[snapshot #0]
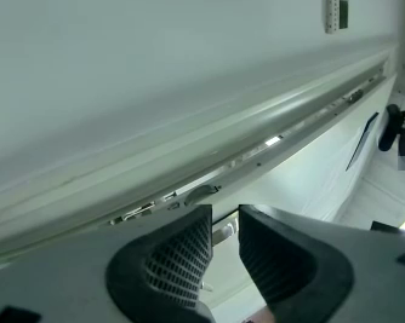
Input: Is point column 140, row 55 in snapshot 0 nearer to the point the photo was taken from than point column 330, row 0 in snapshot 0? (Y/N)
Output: Y.
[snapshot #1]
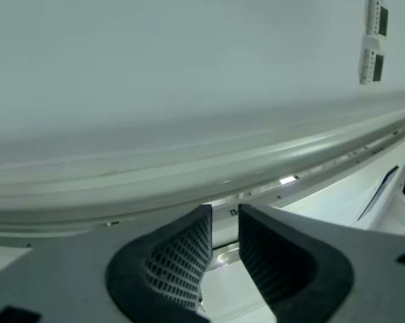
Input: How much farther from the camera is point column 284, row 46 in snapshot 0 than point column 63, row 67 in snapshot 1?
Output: 68 millimetres.
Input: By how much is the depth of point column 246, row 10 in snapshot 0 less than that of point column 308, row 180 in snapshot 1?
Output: 149 millimetres.
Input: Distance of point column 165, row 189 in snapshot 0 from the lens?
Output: 269 millimetres.
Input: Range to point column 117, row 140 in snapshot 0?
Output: 206 millimetres.
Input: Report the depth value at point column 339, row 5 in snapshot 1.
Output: 179 millimetres.
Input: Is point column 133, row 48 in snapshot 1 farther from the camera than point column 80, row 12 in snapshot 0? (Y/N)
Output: Y.
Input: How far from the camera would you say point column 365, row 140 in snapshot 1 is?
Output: 352 millimetres.
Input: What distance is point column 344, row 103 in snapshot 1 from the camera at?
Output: 286 millimetres.
